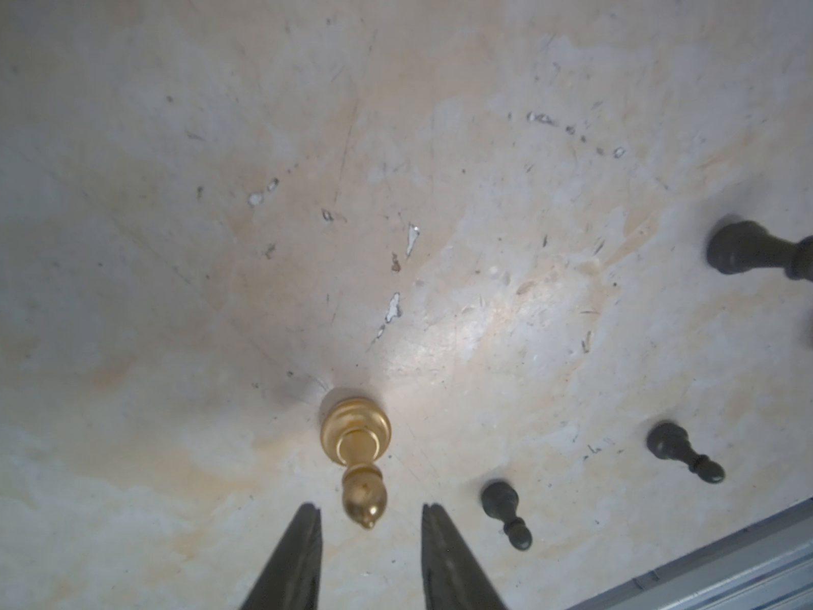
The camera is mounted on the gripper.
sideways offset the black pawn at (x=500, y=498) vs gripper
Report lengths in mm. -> 57 mm to the right
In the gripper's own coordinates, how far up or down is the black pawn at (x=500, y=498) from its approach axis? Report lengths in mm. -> 35 mm down
